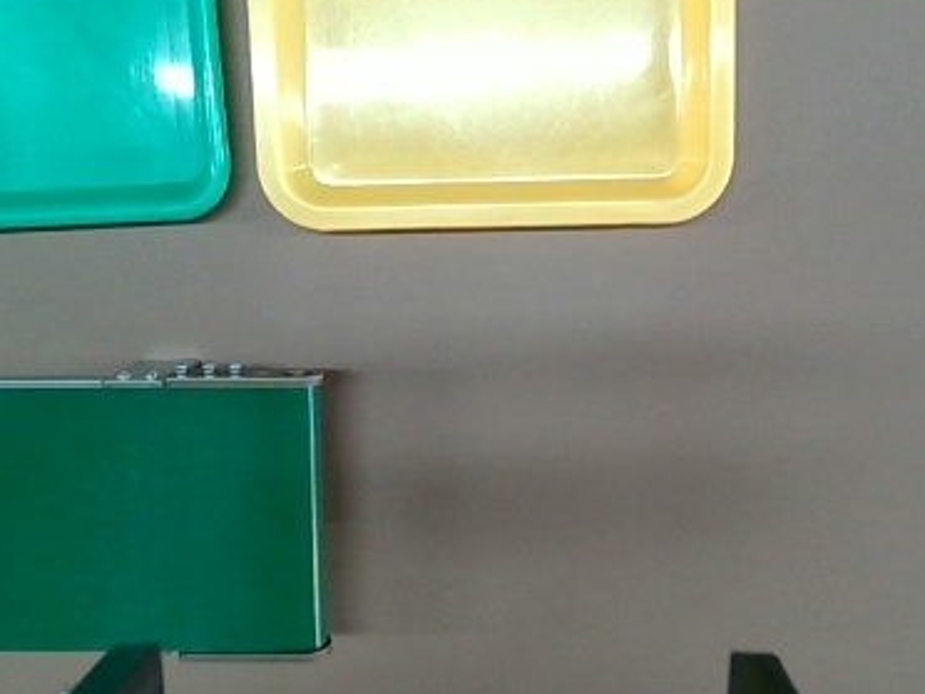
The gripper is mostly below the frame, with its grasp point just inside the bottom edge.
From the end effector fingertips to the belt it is 43.9 centimeters.
